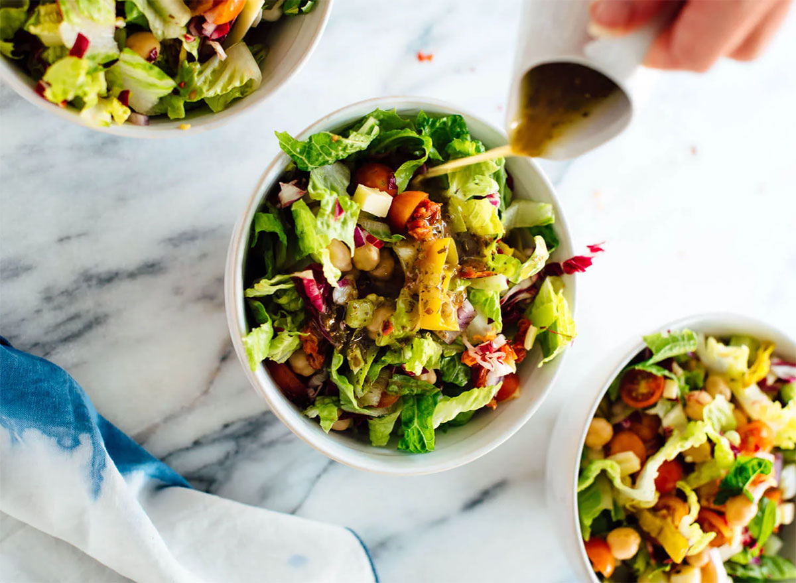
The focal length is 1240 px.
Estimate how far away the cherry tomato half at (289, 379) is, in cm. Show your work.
Endpoints: (267, 360), (304, 403)
Actual size ~ 2.7 cm
Apparent size = sqrt((304 - 267)**2 + (403 - 360)**2) = 57 px
Distance from the camera = focal length * actual size / apparent size = 1240 * 2.7 / 57 = 58.7 cm
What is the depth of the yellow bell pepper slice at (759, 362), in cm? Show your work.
Endpoints: (769, 343), (748, 386)
Actual size ~ 2.5 cm
Apparent size = sqrt((769 - 748)**2 + (386 - 343)**2) = 48 px
Distance from the camera = focal length * actual size / apparent size = 1240 * 2.5 / 48 = 64.6 cm
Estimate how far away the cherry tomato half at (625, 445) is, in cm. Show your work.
Endpoints: (608, 442), (646, 455)
Actual size ~ 2.1 cm
Apparent size = sqrt((646 - 608)**2 + (455 - 442)**2) = 40 px
Distance from the camera = focal length * actual size / apparent size = 1240 * 2.1 / 40 = 65.1 cm
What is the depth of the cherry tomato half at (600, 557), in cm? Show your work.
Endpoints: (591, 537), (610, 575)
Actual size ~ 2.2 cm
Apparent size = sqrt((610 - 591)**2 + (575 - 537)**2) = 42 px
Distance from the camera = focal length * actual size / apparent size = 1240 * 2.2 / 42 = 65.0 cm
